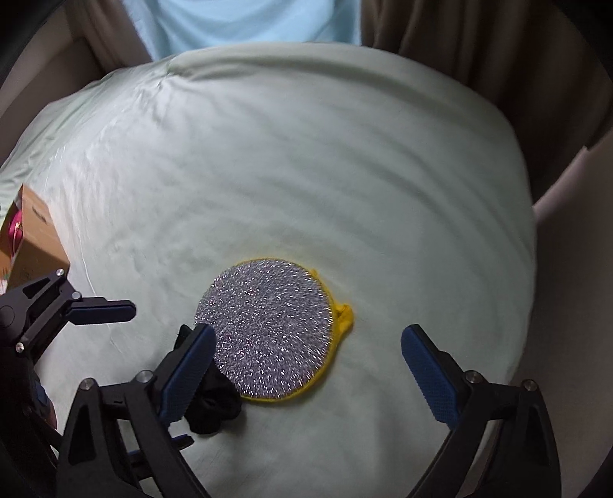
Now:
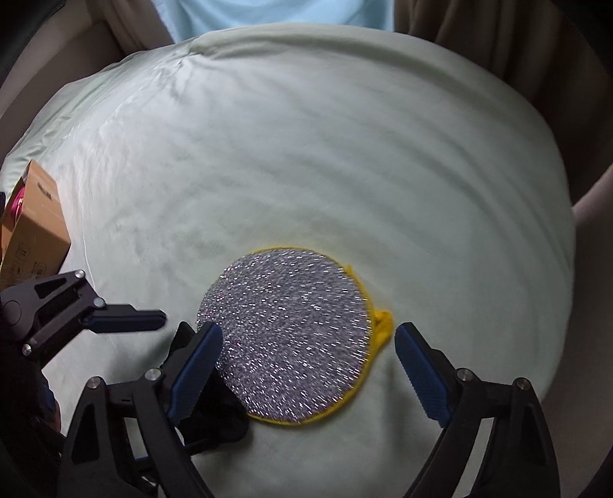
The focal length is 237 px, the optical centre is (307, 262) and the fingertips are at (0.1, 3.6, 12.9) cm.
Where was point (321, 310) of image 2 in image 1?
[292, 306]
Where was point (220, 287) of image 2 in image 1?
[212, 294]
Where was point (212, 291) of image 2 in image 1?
[205, 297]
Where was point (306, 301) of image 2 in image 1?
[280, 300]
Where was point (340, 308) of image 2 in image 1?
[307, 304]
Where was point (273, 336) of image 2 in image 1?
[256, 329]
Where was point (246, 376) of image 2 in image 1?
[237, 363]
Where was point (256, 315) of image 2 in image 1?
[242, 314]
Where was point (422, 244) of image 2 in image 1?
[377, 247]
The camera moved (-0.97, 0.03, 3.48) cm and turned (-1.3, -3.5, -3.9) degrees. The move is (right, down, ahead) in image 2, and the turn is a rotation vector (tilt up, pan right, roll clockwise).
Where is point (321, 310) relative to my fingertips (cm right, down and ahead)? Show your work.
In image 1: (292, 306)
Lens distortion: small
With the camera's turn undone = (292, 306) rotated by (1.3, 3.5, 3.9) degrees = (304, 300)
Shift in x = 304 - 321 = -17 px
Pixels from centre = 304 - 307 = -3 px
Depth = (focal length * move right - pixels from centre * move ahead) / shift = (237 * (-0.97) - (-3) * 3.48) / (-17) = (-229.89 - (-10.44)) / (-17) = -219.45 / (-17) = 12.9 cm
Right of the camera = (x - centre x) * depth / focal length = (321 - 307) * 12.9 / 237 = 0.8 cm
Down from the camera = (y - centre y) * depth / focal length = (310 - 262) * 12.9 / 237 = 2.6 cm
Offset = (right, down, depth) - fingertips = (0.8, 2.6, 12.9) - (0.1, 3.6, 12.9) = (0.7, -1.0, 0.0) cm
Would closing now pinch that exact spot? yes
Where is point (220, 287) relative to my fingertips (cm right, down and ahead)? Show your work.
In image 1: (212, 294)
Lens distortion: small
With the camera's turn undone = (212, 294) rotated by (1.3, 3.5, 3.9) degrees = (227, 282)
Shift in x = 227 - 220 = 7 px, too small to triangulate
Estimated depth ≈ 13.9 cm
Right of the camera ≈ -5.4 cm
Down from the camera ≈ 1.6 cm
Offset = (right, down, depth) - fingertips = (-5.4, 1.6, 13.9) - (0.1, 3.6, 12.9) = (-5.5, -2.0, 1.0) cm
Would closing now pinch that exact spot? no
